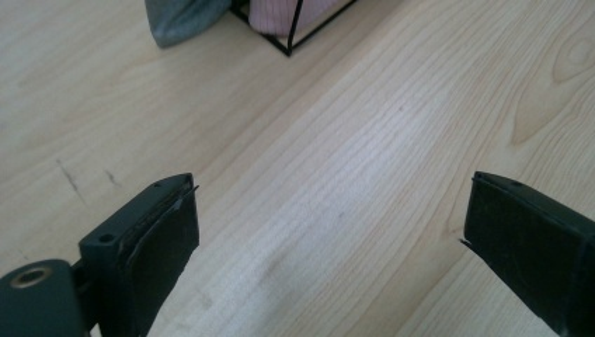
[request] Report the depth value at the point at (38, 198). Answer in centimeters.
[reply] 19.2 cm
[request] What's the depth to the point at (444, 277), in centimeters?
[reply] 15.8 cm
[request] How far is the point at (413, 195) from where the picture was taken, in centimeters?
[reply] 17.4 cm
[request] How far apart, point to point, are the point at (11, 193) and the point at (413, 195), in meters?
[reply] 0.251 m
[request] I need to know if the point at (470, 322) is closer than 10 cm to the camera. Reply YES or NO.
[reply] NO
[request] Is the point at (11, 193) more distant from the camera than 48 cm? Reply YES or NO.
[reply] NO
